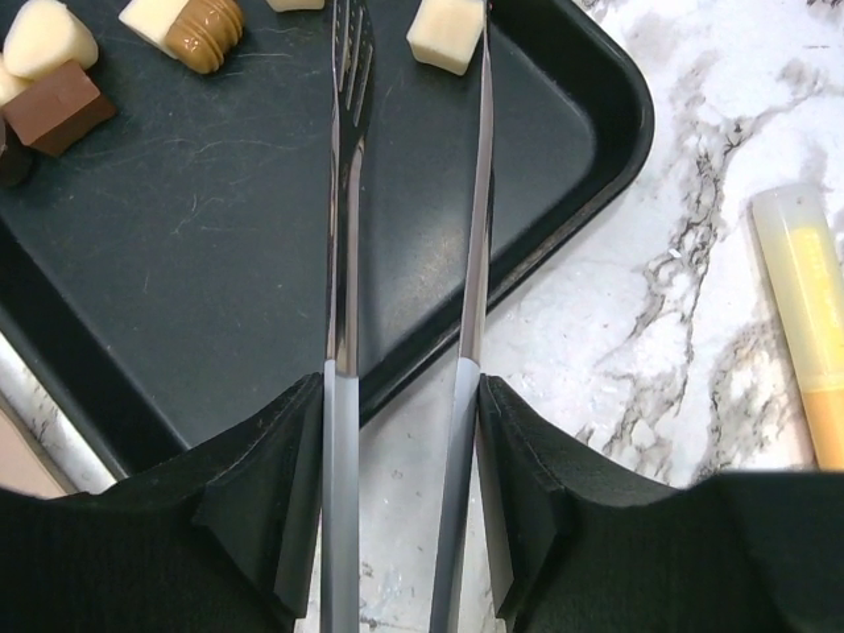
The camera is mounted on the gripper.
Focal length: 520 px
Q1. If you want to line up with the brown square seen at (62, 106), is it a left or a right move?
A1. Left

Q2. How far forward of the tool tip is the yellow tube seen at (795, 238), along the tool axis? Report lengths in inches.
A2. About 2.7 inches

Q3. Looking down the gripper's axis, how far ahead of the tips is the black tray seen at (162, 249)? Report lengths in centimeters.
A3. About 7.9 centimeters

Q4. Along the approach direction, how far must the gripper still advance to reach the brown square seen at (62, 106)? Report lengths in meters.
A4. About 0.118 meters

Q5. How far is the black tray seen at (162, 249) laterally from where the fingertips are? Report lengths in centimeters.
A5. 10.2 centimeters to the left

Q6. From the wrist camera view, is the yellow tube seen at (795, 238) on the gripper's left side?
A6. No

